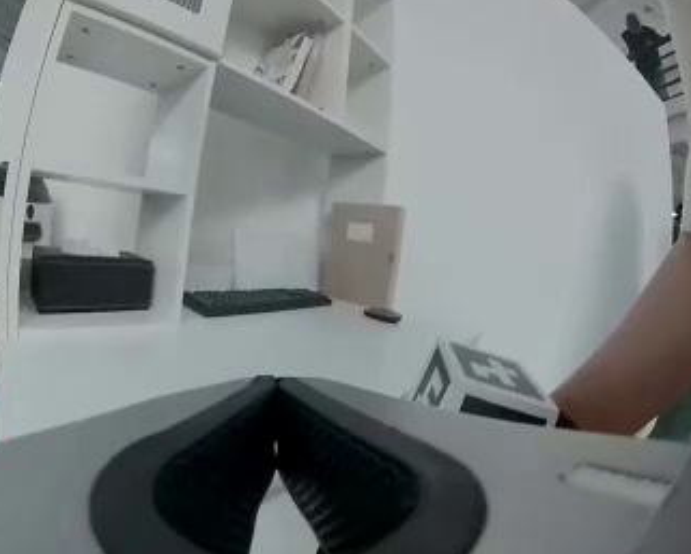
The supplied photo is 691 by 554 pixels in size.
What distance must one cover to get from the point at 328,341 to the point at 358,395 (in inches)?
21.98

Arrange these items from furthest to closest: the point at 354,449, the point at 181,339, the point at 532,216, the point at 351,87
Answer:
the point at 351,87
the point at 532,216
the point at 181,339
the point at 354,449

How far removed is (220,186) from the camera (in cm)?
96.4

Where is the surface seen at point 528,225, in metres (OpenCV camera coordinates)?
(0.557, -0.140, 0.956)

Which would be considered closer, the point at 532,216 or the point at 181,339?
the point at 181,339

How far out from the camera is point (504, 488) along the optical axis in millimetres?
57

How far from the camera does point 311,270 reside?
114.5 centimetres

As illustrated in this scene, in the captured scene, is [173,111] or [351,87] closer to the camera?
[173,111]

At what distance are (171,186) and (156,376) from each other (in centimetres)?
30.8

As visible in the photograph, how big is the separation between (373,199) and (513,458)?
1.09 metres

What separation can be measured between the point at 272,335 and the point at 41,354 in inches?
15.83

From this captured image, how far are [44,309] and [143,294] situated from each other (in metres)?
0.18

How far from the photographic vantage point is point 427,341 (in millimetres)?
788

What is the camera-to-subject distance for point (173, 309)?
528 mm

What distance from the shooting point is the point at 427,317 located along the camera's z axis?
1028mm

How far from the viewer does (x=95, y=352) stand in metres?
0.36

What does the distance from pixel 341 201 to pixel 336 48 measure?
53.1 centimetres

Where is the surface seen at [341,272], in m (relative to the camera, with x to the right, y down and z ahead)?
(-0.013, -0.014, 1.106)

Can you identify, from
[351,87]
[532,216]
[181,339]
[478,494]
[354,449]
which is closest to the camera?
[478,494]

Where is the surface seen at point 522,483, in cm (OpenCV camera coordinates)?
(3.5, 4.0, 5.8)

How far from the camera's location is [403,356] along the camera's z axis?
650mm

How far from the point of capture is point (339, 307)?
0.99 m
